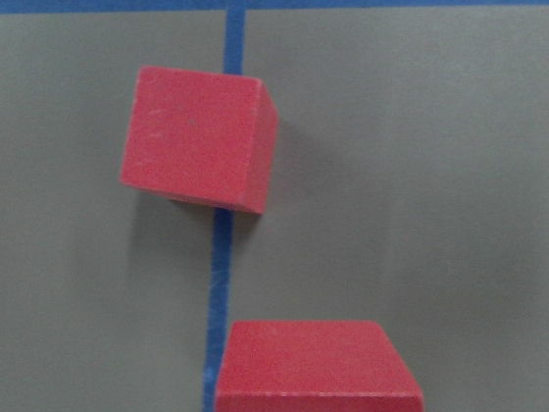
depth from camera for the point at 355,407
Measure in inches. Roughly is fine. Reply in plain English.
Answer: It's about 5 inches away.
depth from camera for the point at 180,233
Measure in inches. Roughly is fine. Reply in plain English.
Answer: It's about 9 inches away.
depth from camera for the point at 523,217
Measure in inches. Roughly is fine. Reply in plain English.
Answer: It's about 8 inches away.
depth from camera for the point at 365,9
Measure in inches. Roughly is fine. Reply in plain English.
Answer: It's about 9 inches away.
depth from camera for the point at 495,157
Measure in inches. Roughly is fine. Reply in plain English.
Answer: It's about 8 inches away.
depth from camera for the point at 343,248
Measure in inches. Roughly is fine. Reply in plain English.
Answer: It's about 8 inches away.
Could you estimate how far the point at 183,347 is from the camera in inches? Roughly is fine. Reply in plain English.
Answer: Maybe 9 inches.
